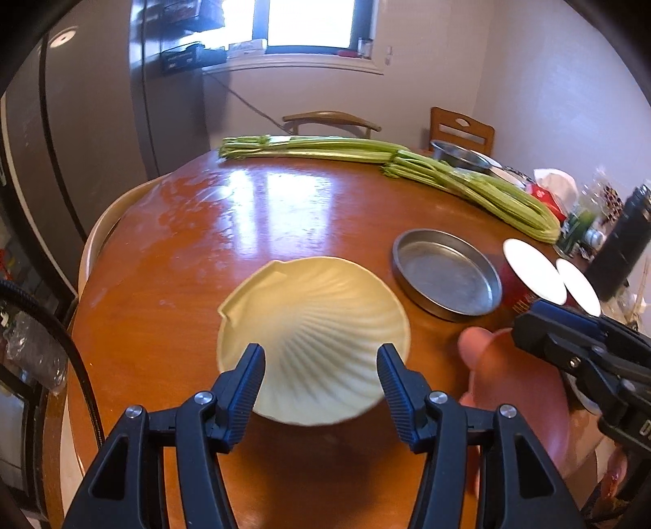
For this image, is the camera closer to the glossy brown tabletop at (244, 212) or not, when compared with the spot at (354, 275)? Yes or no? No.
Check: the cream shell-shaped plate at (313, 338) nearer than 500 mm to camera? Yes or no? Yes.
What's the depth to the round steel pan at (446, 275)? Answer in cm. 27.1 cm.
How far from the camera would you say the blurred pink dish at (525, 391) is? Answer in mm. 164 mm.
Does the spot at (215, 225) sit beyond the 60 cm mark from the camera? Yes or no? No.
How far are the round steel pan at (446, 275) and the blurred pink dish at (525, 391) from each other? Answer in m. 0.163 m.
